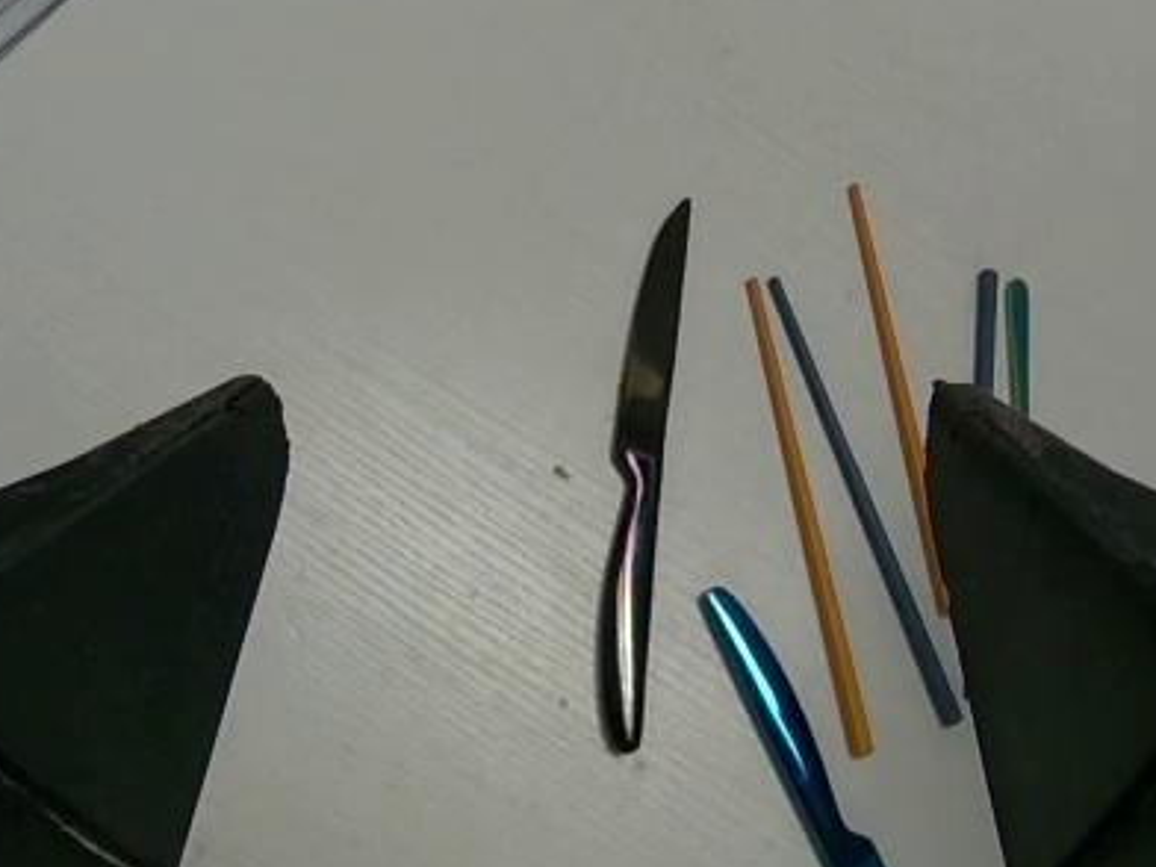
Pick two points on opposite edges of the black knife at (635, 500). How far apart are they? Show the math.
Real span ≈ 19.9 cm
Opposite edges: (612, 747), (661, 227)
Span in the image = sqrt((661 - 612)^2 + (747 - 227)^2) = 522 px
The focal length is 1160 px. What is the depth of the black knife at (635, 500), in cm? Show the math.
Depth = focal length * real span / span in the image = 1160 * 19.9 / 522 = 44.2 cm
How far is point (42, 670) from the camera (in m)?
0.091
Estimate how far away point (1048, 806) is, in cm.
10.4
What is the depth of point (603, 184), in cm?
48.0
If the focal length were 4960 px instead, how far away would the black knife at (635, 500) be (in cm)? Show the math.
Depth = focal length * real span / span in the image = 4960 * 19.9 / 522 = 189.1 cm
